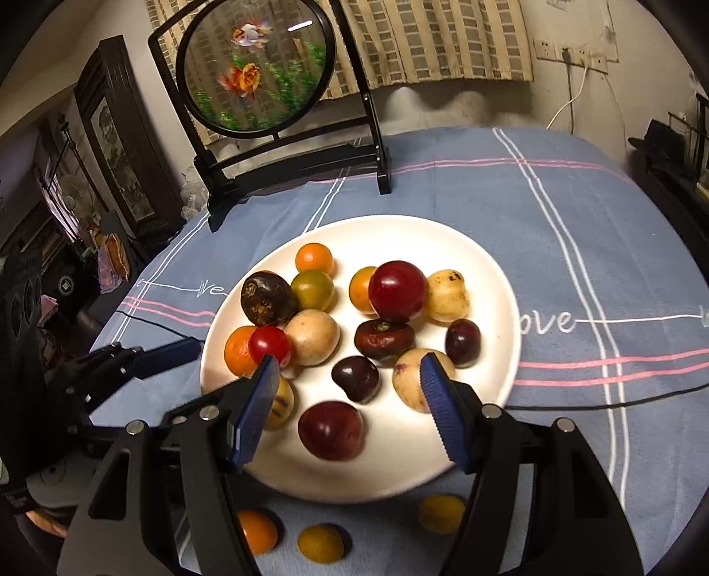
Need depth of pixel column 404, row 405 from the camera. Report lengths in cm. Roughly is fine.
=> 17 cm.
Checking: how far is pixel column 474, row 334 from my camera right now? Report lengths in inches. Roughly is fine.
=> 6 in.
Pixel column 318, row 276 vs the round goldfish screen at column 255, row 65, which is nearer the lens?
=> Pixel column 318, row 276.
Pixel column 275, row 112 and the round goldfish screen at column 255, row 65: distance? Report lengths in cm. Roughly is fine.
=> 10 cm.
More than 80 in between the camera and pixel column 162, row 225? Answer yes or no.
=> No.
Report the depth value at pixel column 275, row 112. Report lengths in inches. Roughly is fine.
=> 15 in.
